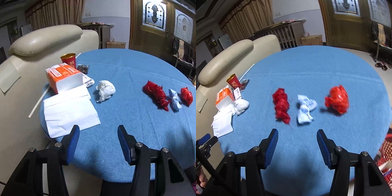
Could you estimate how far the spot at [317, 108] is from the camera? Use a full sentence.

The range from the camera to the spot at [317, 108] is 0.26 m.

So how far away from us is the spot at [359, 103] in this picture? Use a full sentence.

The estimated depth of the spot at [359, 103] from the camera is 0.23 m.

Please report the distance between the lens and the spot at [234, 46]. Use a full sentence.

Measured from the camera, the spot at [234, 46] is 0.50 m away.

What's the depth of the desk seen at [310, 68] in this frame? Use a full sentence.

Relative to the camera, the desk seen at [310, 68] sits at a depth of 0.41 m.

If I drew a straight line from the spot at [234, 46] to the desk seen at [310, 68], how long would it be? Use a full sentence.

The direct distance between the spot at [234, 46] and the desk seen at [310, 68] works out to 0.57 m.

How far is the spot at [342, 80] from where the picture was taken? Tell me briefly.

The depth of the spot at [342, 80] is 0.31 m.

